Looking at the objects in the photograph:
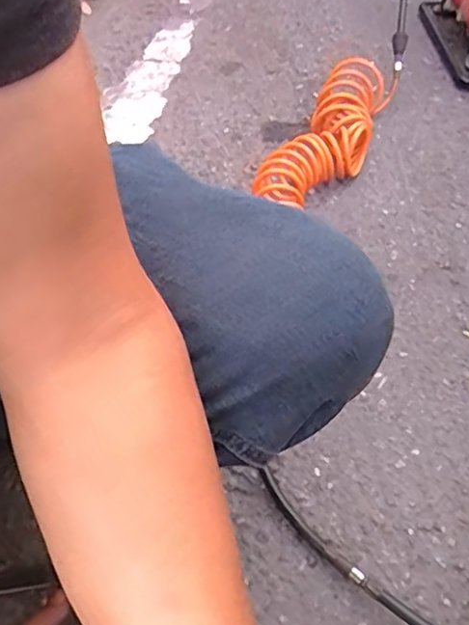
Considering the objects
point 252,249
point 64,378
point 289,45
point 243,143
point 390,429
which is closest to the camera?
point 64,378

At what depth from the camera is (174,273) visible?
0.309 metres

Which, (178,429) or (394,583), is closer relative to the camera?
(178,429)

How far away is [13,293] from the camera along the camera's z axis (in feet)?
0.776

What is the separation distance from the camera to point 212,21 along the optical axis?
113.2cm

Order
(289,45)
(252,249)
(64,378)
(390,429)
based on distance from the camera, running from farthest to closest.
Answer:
(289,45)
(390,429)
(252,249)
(64,378)

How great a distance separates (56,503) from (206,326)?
103 millimetres

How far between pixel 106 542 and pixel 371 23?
1.157m

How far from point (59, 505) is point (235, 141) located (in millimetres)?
727

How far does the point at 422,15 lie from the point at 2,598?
110.5 cm

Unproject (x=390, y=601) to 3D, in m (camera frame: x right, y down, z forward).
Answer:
(0.124, 0.229, 0.485)

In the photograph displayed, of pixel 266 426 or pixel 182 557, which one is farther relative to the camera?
pixel 266 426

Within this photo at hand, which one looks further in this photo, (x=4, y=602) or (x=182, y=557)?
(x=4, y=602)

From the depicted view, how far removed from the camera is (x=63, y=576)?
0.264 meters

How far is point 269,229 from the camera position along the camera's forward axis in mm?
318

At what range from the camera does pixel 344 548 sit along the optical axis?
52.6 centimetres

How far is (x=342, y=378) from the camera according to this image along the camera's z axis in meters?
0.307

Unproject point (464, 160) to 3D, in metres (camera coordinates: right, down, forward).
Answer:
(0.323, -0.213, 0.828)

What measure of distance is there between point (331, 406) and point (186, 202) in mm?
138

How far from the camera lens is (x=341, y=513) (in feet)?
1.801

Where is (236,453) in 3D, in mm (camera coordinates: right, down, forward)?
(1, 75, 327)

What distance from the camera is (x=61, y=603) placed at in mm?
444

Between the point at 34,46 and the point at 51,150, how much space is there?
0.112 ft
